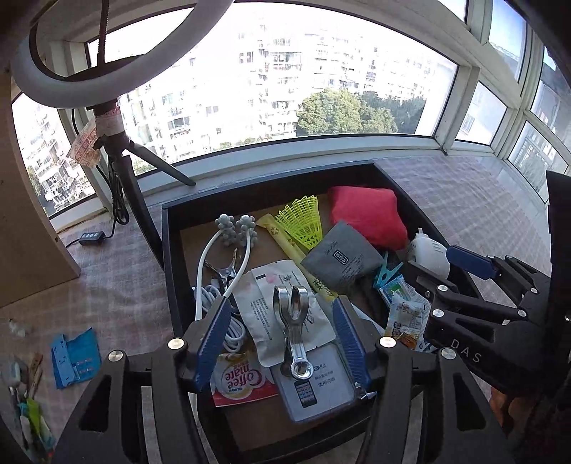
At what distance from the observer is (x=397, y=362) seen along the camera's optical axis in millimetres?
60

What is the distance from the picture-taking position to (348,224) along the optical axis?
0.254 metres

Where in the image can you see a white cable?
(238, 330)

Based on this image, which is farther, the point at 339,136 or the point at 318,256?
the point at 339,136

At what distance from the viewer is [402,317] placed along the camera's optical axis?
0.638 feet

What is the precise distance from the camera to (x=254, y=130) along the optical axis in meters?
0.374

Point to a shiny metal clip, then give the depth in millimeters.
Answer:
[293,320], 167 millimeters

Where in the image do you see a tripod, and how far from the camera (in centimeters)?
[114,142], 16.5 centimeters

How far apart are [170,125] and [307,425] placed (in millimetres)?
460

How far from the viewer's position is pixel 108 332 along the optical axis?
0.647ft

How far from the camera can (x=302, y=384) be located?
0.167m

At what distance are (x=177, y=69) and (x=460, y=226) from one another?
578 millimetres

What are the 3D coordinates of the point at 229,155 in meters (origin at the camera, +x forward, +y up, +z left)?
(0.379, 0.162, 0.099)

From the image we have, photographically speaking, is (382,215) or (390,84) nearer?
(382,215)

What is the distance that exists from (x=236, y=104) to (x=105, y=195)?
0.272 metres

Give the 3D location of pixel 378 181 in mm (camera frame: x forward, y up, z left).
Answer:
(341, 104, -165)

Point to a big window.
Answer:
(285, 89)

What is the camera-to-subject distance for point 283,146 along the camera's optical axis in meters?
0.405

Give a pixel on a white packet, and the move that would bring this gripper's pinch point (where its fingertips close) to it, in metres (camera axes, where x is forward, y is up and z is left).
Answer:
[260, 315], offset (0.060, -0.032, 0.019)

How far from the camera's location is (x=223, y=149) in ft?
1.252

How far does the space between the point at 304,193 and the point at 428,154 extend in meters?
0.451

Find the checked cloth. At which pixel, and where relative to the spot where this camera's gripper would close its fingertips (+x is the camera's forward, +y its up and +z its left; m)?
[118, 271], offset (0.118, -0.007, 0.235)

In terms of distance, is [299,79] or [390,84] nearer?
[299,79]
